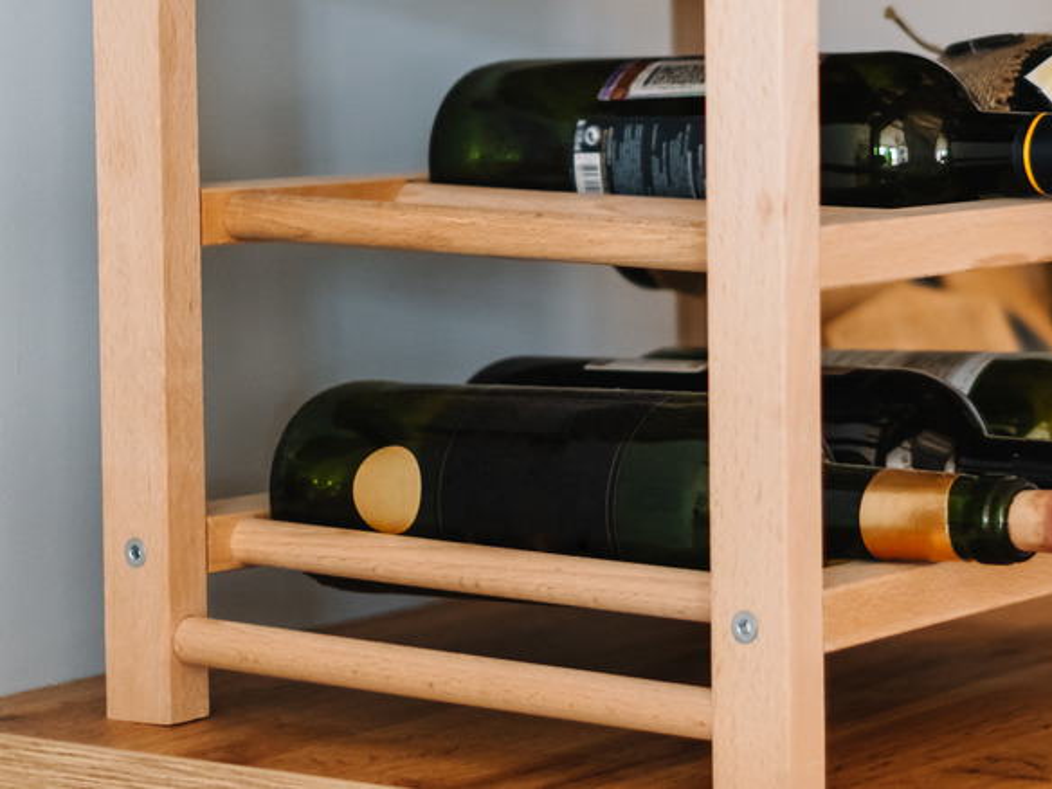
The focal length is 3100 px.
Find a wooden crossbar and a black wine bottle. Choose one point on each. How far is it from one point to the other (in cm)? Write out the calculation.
Wooden crossbar: pixel (445, 678), depth ≈ 108.3 cm
Black wine bottle: pixel (611, 480), depth ≈ 108.9 cm
Difference in the image plane ≈ 9.0 cm
Depth difference = 108.9 − 108.3 = 0.6 cm
Distance = √(difference in the image plane² + depth difference²) = √(9.0² + 0.6²) = 9.0 cm
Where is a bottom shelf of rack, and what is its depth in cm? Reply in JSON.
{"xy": [685, 595], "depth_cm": 103.4}
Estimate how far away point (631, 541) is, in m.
1.084
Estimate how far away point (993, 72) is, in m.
1.172
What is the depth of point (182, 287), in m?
1.161
